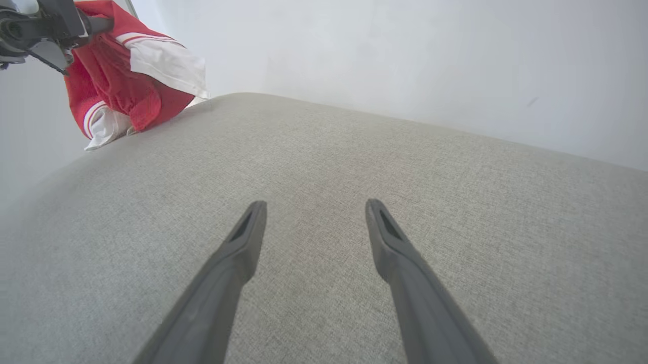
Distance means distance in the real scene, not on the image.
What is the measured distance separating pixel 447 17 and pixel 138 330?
528 millimetres

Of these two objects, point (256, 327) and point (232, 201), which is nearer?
point (256, 327)

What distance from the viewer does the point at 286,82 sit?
659 millimetres

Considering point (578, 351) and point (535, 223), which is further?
point (535, 223)

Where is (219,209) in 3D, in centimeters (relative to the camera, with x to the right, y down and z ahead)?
(-9.6, 0.8, 22.2)

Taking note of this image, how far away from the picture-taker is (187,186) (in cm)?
25.8

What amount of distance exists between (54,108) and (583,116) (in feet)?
4.295

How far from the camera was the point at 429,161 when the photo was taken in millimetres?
243

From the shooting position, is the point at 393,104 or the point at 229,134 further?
the point at 393,104

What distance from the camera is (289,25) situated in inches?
21.88

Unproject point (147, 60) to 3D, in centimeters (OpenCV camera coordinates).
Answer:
(-27.5, -21.8, 36.8)

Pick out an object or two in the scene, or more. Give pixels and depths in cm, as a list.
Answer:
- pale wall (405, 60): 44.2 cm
- garment (132, 76): 38.7 cm

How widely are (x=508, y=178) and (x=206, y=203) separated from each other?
0.274 metres

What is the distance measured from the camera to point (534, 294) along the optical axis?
133 millimetres

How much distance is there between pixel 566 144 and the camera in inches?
14.12

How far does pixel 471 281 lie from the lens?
0.473 ft

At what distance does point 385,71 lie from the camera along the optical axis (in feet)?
1.564

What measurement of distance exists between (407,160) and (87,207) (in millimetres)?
359
